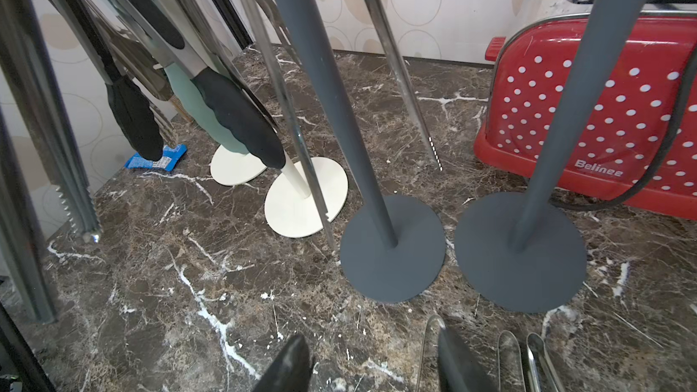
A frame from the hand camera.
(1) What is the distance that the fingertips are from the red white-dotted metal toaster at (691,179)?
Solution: 14.1 inches
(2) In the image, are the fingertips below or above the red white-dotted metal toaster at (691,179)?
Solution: below
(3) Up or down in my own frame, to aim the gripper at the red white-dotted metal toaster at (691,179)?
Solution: down
